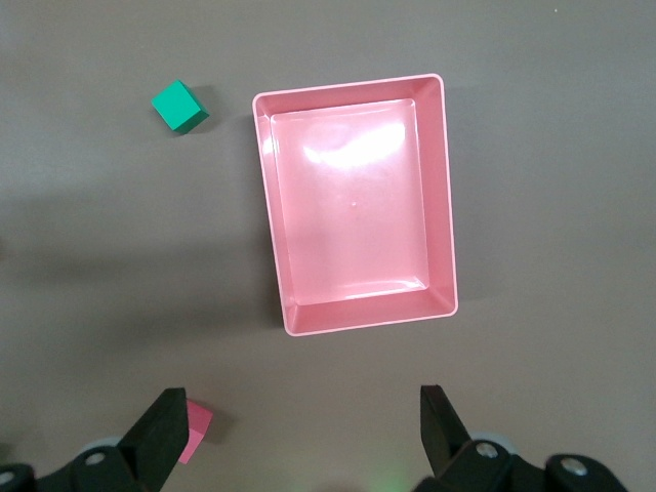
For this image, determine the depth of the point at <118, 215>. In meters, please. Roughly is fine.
roughly 0.60 meters
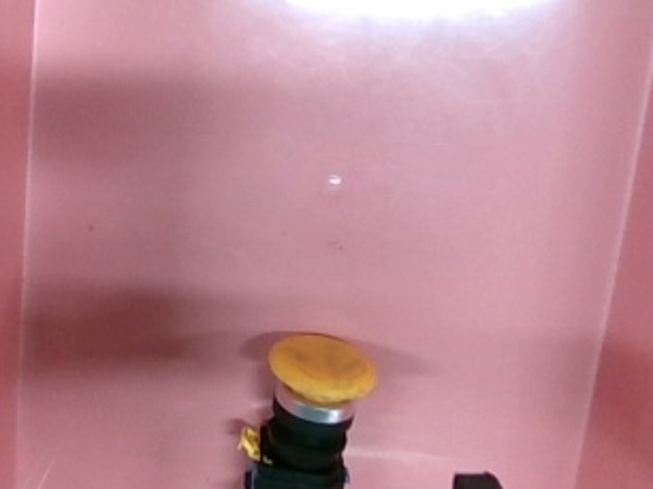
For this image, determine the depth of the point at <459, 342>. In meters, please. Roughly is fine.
roughly 0.32 meters
